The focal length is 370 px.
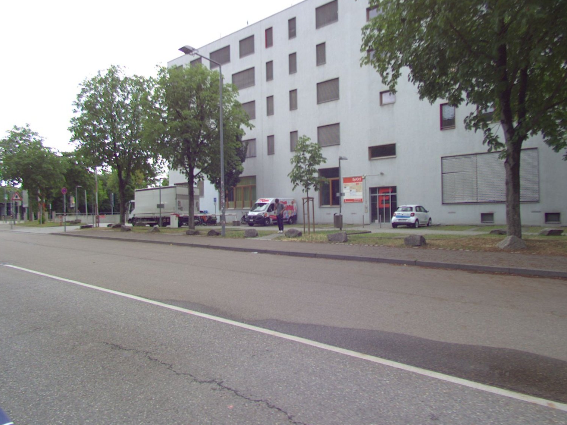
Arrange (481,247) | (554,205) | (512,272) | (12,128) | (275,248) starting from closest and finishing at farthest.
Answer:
(512,272)
(481,247)
(275,248)
(554,205)
(12,128)

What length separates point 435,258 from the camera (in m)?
9.21

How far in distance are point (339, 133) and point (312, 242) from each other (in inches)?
812

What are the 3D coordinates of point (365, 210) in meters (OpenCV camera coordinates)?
(6.86, -0.19, 31.41)

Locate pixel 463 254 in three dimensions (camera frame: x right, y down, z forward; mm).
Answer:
(4722, 1073, 9966)

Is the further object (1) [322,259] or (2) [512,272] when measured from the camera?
(1) [322,259]

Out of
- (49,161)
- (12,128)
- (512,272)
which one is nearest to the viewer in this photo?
(512,272)

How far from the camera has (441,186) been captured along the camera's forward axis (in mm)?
27806

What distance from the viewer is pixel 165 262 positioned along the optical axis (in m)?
10.5

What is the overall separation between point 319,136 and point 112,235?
2041 cm

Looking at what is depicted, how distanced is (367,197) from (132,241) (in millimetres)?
19838

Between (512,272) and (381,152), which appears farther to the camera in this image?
(381,152)

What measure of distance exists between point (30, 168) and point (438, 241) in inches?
1487

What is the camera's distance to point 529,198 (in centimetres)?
2467

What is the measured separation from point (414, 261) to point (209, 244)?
7868 mm

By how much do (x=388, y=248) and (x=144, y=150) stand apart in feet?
63.2

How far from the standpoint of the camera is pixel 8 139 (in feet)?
132

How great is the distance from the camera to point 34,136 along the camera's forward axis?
143ft

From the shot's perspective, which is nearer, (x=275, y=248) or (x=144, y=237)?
(x=275, y=248)

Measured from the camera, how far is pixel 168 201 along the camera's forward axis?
31.4m

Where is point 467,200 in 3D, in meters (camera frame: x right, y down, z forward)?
(12.98, -0.81, 26.81)

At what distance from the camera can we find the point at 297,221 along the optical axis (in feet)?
117

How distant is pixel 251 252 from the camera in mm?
12493
